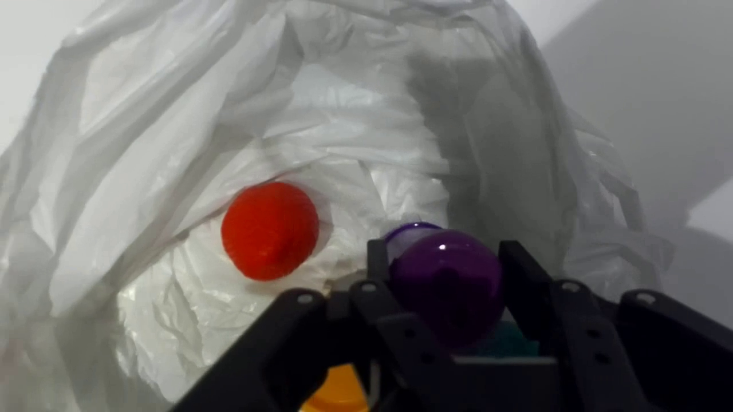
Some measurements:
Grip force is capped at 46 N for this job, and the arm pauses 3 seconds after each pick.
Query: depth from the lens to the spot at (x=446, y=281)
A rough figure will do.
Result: 156 millimeters
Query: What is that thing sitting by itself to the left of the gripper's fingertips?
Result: A red, rounded object
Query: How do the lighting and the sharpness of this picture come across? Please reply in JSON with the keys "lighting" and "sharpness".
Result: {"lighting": "uneven, with shadows", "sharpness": "somewhat soft"}
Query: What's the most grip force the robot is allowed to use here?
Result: The grip force is capped at 46 N.
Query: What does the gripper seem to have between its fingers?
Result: A shiny purple, rounded object
